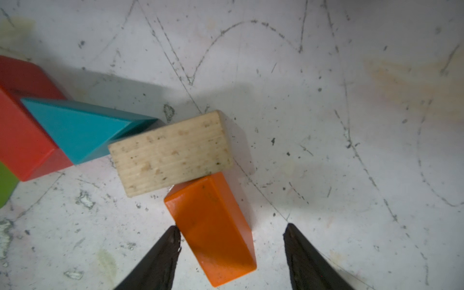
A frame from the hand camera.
Q: Check the distance from my fingertips to the orange block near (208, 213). (Unit: cm)
A: Approximately 2.0 cm.
